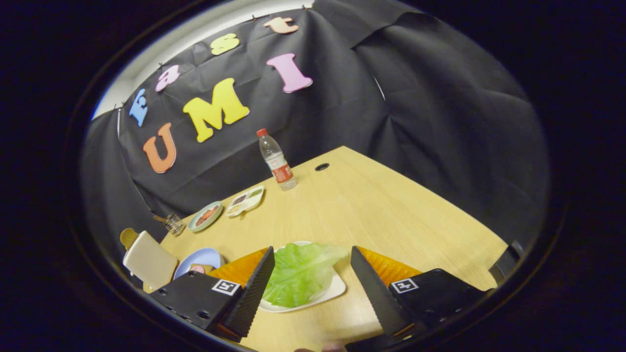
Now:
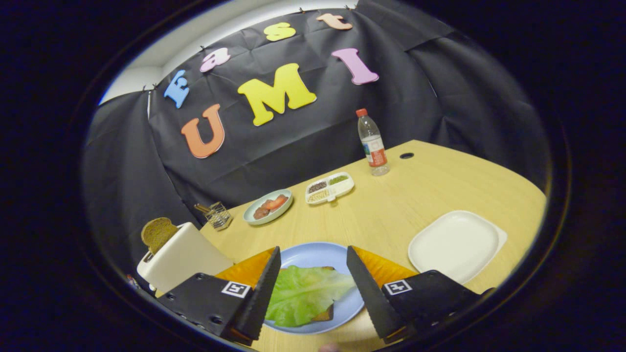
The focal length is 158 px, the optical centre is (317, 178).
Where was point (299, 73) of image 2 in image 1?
[234, 88]
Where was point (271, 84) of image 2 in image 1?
[209, 101]
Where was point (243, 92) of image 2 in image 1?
[187, 111]
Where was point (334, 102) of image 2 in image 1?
[265, 114]
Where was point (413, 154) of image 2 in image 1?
[328, 165]
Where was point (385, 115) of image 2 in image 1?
[320, 121]
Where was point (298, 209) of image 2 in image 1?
[221, 220]
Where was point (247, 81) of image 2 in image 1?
[190, 100]
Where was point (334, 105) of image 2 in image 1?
[265, 117]
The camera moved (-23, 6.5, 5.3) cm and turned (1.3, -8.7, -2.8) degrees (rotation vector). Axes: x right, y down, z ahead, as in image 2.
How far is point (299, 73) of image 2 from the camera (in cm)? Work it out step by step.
In image 1: (234, 88)
Lens distortion: too large to triangulate
Depth ~ 66.0 cm
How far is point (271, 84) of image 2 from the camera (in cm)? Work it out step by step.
In image 1: (209, 101)
Lens distortion: too large to triangulate
Depth ~ 67.0 cm
